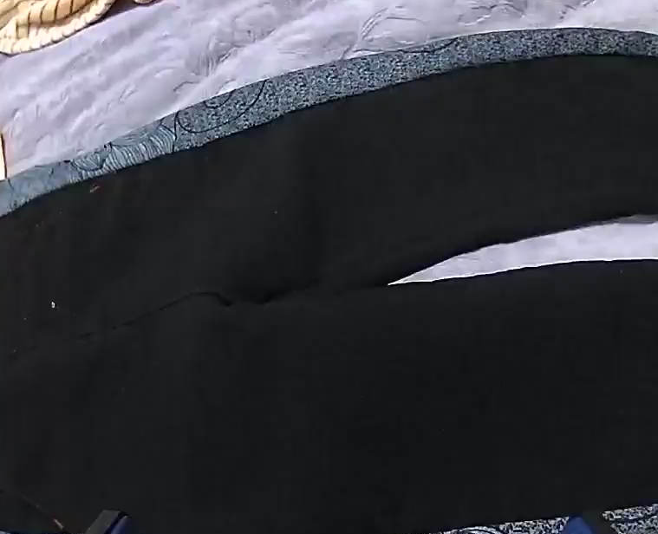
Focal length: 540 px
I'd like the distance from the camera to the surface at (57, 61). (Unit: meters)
0.504 m.
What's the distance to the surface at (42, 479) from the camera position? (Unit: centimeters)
29.3 cm.
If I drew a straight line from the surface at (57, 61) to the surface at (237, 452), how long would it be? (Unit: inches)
18.9 in.
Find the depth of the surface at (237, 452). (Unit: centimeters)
25.5 cm.
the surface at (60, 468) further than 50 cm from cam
No.
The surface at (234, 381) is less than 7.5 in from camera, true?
No.
